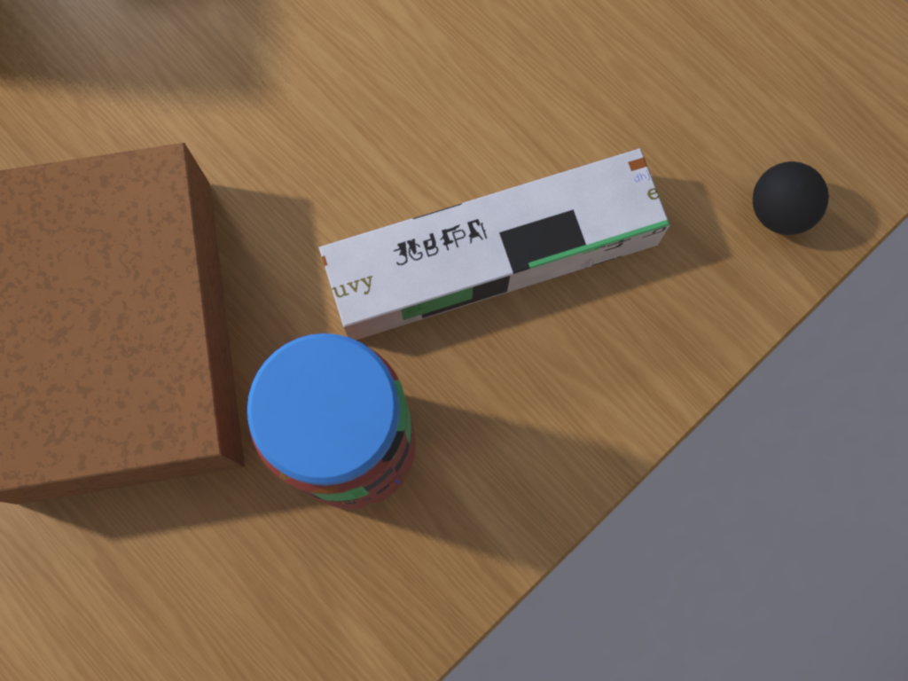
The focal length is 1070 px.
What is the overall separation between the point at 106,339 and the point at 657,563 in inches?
34.22

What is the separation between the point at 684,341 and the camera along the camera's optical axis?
58.8cm

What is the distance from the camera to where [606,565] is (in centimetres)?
124.8

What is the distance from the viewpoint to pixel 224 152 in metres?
0.61

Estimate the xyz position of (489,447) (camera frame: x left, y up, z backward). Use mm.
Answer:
(-19, -57, -576)

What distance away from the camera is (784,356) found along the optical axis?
4.269 ft

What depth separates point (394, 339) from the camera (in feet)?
1.93

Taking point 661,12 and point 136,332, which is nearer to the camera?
point 136,332

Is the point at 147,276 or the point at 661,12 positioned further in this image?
the point at 661,12

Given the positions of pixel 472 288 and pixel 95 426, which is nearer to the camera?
pixel 95 426

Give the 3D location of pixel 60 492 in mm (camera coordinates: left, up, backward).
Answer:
(202, -78, -551)

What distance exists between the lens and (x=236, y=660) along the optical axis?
1.812ft

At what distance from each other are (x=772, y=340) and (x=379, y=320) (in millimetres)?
215

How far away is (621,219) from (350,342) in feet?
0.62

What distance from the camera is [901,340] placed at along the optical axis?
4.284 ft

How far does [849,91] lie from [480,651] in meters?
0.81

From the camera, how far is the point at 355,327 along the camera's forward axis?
1.839 ft
